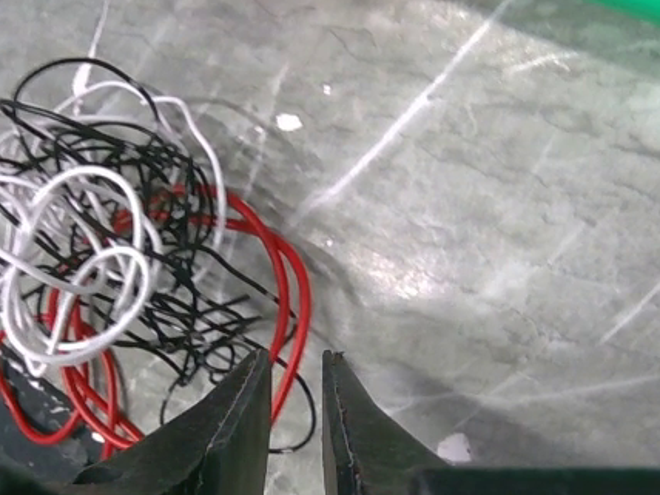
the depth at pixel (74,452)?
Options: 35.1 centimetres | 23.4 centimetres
23.4 centimetres

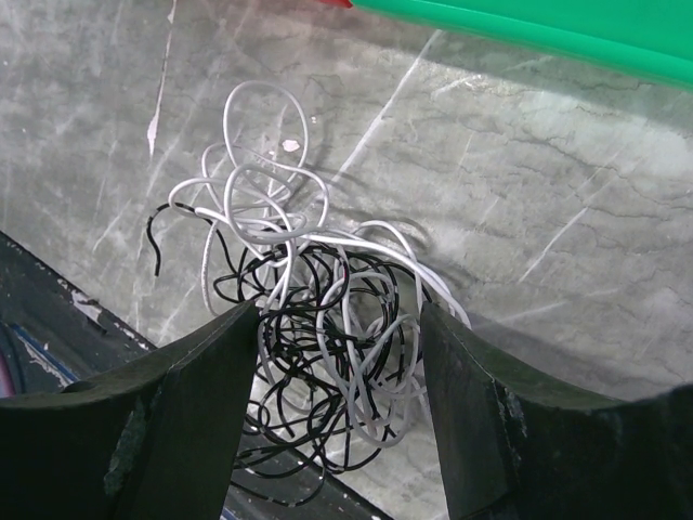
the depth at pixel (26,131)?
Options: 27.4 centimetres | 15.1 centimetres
27.4 centimetres

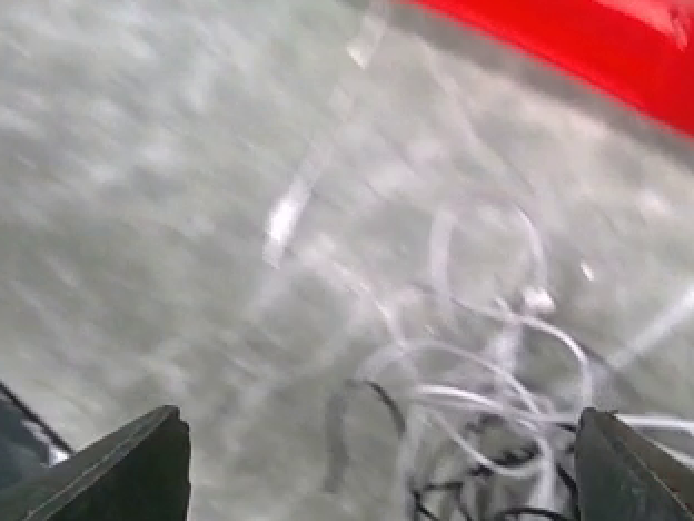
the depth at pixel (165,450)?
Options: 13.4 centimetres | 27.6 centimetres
13.4 centimetres

